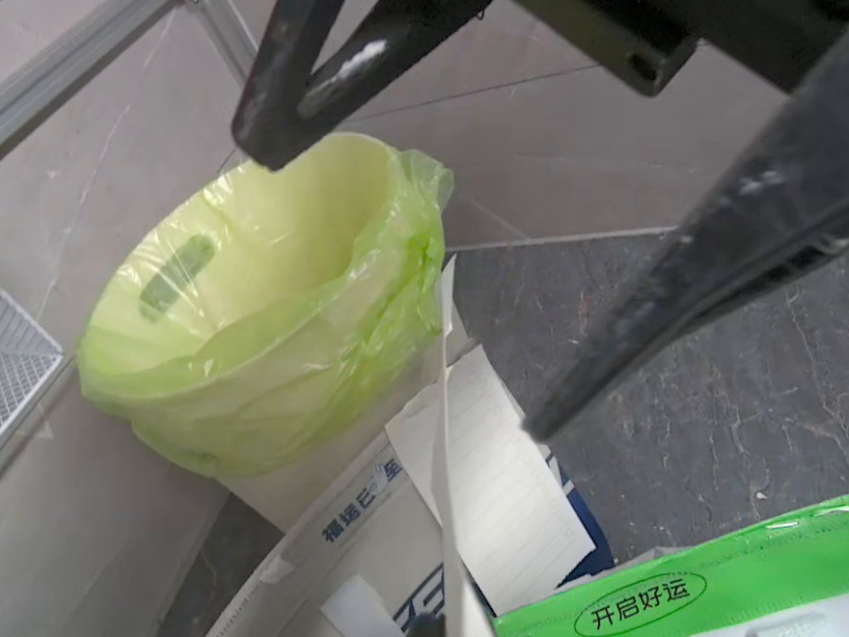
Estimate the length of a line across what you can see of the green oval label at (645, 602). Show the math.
Physical span ≈ 5.2 cm
Endpoints: (574, 625), (705, 583)
Span in pixels = √((705 − 574)² + (625 − 583)²) = 138 px
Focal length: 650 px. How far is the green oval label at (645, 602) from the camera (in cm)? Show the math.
Depth = focal length × physical span / span in pixels = 650 × 5.2 / 138 = 24.5 cm
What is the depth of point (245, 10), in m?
0.793
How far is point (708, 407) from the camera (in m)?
0.582
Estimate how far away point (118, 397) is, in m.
0.405
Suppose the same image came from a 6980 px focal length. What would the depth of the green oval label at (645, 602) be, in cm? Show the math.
Depth = focal length × physical span / span in pixels = 6980 × 5.2 / 138 = 263.0 cm
